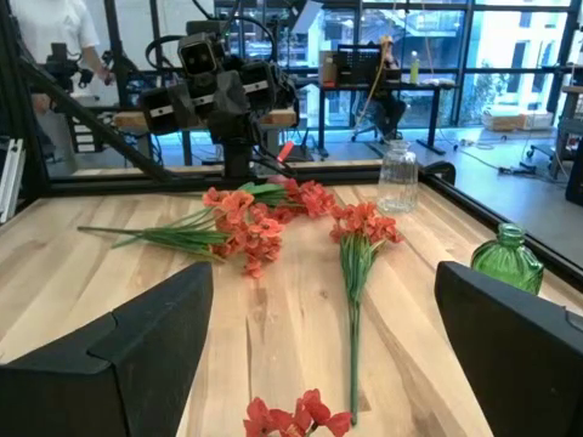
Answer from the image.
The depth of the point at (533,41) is 4.26 m.
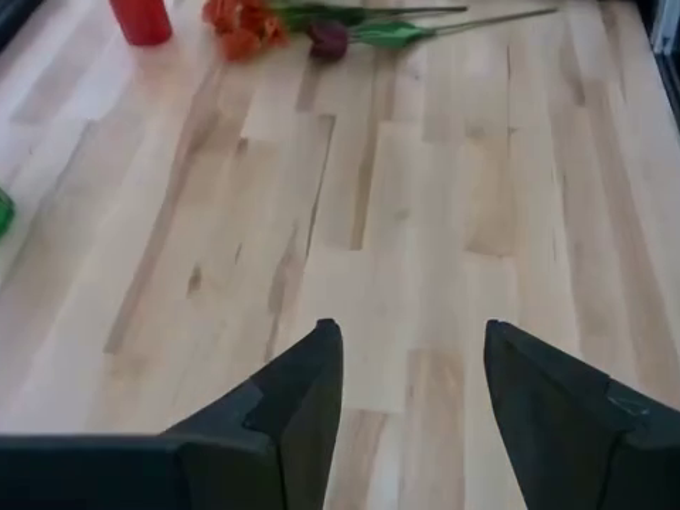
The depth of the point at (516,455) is 0.09 m.
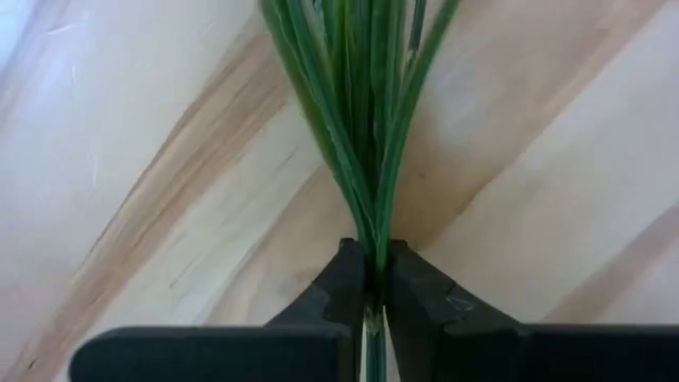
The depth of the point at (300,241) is 0.11 m.
